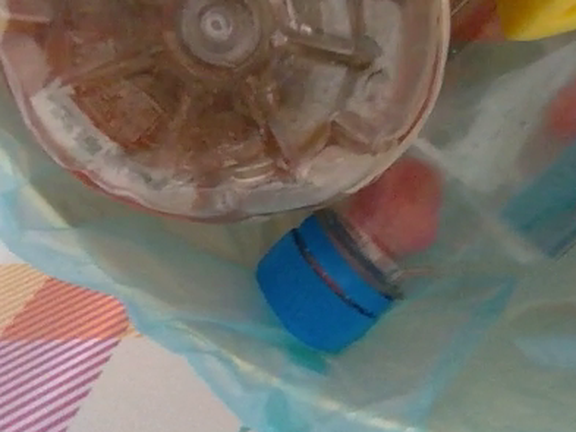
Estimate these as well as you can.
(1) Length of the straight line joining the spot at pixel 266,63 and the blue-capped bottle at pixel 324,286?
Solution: roughly 67 mm
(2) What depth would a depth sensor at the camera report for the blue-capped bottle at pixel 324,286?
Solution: Somewhere near 136 mm.
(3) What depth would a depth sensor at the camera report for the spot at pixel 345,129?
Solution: Around 87 mm.
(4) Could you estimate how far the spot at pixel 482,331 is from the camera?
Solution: The spot at pixel 482,331 sits about 155 mm away.
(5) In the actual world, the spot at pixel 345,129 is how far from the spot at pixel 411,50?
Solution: Estimated: 15 mm.
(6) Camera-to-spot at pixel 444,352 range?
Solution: I'd say 148 mm.
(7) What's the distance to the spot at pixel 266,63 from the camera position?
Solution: 81 mm from the camera.
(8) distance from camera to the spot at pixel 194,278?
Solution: Close to 134 mm.
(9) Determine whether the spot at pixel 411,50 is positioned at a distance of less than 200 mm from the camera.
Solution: yes
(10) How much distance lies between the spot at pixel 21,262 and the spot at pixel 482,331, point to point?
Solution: Approximately 377 mm.
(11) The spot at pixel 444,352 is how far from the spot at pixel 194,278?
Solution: Looks like 67 mm.
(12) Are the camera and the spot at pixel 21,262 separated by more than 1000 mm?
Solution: no
